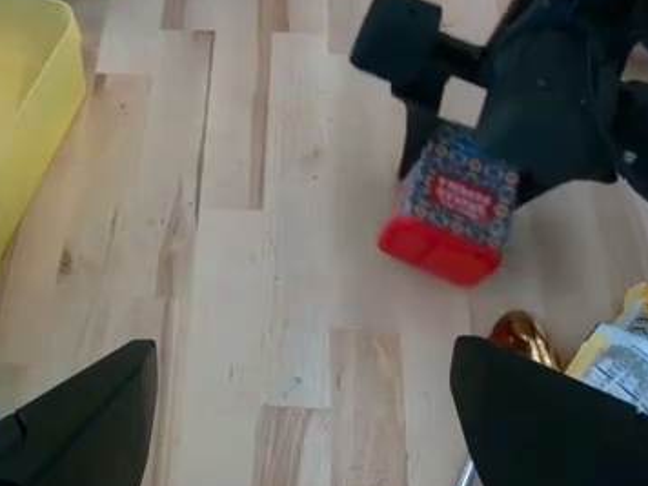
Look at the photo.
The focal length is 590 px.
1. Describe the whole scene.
A black robotic gripper at the upper right holds a small patterned container above a light wooden surface. A yellow bin is at the upper left, and a shiny copper-colored object and a crinkled package with printed text are at the lower right. Two dark gripper fingers show at the bottom edges of the view.
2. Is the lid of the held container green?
No, the container's lid is red.
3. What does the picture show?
It shows a black robotic gripper holding a small container with a red lid over a wooden tabletop, seen from between another gripper's fingers.
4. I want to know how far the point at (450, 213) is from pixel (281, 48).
20.0 cm.
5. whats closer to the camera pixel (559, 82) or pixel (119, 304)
Pixel (559, 82).
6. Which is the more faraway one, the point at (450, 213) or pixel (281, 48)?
Pixel (281, 48).
